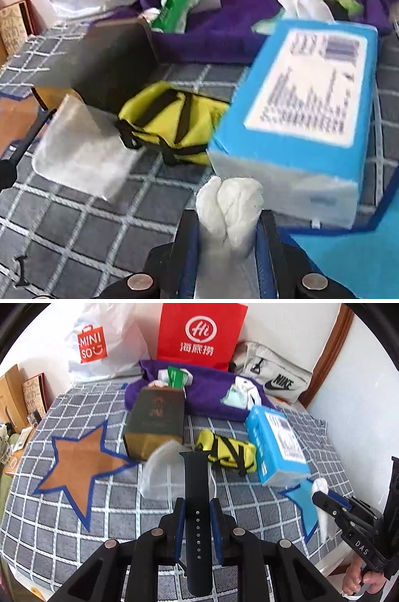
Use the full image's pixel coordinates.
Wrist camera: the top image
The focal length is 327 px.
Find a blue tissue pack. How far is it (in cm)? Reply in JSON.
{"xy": [300, 110], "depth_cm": 19.1}
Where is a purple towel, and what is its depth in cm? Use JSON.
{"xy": [247, 15], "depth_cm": 39.9}
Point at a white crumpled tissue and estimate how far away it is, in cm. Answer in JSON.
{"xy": [229, 216], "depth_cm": 11.5}
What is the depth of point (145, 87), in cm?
33.9
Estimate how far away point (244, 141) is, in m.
0.18
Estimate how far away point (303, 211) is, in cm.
19.7
